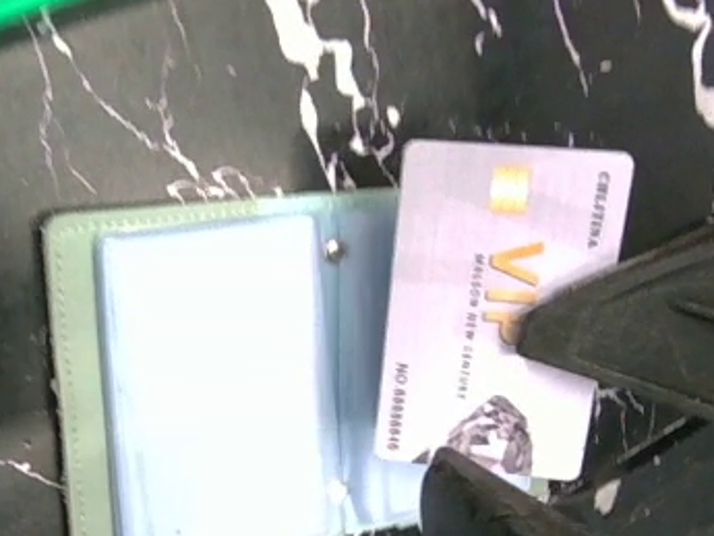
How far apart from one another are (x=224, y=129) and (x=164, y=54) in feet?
0.080

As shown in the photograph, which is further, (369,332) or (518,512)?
(369,332)

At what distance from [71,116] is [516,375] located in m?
0.129

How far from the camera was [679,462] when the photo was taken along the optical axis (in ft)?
1.157

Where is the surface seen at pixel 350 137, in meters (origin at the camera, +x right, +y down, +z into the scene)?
(-0.003, -0.036, 0.256)

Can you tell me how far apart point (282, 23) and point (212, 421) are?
106 mm

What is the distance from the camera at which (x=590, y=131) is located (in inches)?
11.91

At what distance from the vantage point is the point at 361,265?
258 millimetres

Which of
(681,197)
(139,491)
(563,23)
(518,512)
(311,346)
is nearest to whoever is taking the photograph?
(518,512)

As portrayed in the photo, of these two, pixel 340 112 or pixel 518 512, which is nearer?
pixel 518 512

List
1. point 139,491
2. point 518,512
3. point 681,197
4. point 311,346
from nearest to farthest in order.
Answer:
point 518,512 → point 139,491 → point 311,346 → point 681,197

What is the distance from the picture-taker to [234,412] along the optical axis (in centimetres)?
23.9

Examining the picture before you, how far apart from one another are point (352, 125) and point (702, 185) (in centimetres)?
14.2

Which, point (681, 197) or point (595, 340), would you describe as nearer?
point (595, 340)

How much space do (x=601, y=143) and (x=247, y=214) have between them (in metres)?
0.126

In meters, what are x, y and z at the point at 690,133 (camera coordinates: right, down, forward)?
(0.109, -0.044, 0.326)

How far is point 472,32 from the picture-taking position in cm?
27.3

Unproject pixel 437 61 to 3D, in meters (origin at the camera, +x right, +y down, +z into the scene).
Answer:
(0.021, -0.058, 0.268)

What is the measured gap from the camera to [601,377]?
0.748 feet

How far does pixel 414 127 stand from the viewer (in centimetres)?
26.7

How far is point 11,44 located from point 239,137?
0.062m

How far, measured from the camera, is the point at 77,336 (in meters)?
0.217

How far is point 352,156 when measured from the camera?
258mm
